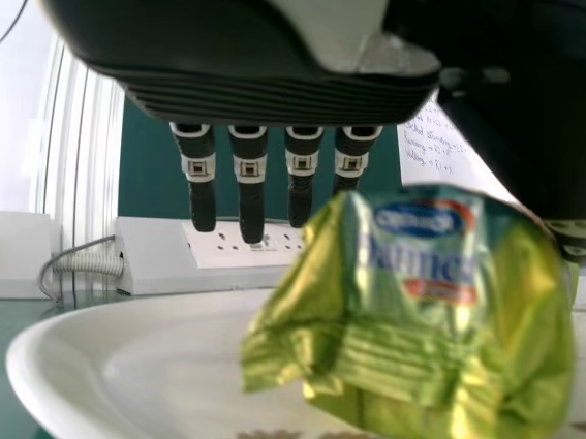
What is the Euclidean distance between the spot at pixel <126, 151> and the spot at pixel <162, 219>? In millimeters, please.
108 millimeters
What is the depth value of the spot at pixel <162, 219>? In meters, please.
0.526 meters
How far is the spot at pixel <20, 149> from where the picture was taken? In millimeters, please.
440 millimeters
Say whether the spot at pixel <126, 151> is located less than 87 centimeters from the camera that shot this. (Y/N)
Y
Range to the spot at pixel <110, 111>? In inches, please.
20.2 inches
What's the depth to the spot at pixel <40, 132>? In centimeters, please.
45.8 centimeters
